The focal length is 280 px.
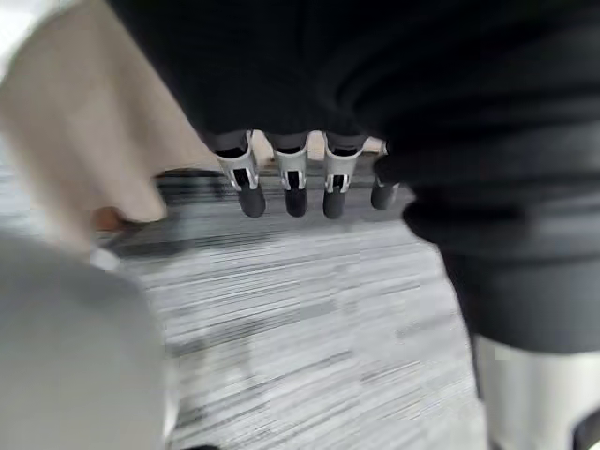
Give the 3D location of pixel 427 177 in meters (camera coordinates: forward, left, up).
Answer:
(0.062, -0.026, 0.012)

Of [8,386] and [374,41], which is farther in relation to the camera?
[8,386]

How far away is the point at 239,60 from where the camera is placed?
6.4cm

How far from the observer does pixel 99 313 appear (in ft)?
0.445

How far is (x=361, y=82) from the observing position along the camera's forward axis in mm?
60

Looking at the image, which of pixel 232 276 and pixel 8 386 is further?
pixel 232 276

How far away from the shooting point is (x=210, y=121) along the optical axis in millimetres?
84

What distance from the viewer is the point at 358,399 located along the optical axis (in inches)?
26.57

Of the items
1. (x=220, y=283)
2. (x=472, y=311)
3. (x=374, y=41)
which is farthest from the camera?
(x=220, y=283)

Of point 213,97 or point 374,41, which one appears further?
point 213,97

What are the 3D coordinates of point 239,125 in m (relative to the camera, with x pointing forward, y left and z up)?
(0.085, 0.021, 0.033)

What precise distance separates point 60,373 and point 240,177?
11.1 cm

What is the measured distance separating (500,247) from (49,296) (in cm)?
16.6

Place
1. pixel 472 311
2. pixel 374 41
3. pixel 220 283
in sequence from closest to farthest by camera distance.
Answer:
pixel 374 41, pixel 472 311, pixel 220 283

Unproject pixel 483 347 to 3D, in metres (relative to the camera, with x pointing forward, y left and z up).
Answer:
(0.075, -0.047, -0.030)

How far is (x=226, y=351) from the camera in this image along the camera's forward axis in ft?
1.842

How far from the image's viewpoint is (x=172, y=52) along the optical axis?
0.211ft

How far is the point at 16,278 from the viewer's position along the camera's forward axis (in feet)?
0.383

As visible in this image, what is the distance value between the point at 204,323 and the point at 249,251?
166 mm

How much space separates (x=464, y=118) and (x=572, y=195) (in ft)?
0.077

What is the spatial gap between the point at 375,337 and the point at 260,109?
28.35 inches

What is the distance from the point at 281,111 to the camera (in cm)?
7.9

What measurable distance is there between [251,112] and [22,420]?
0.446 feet
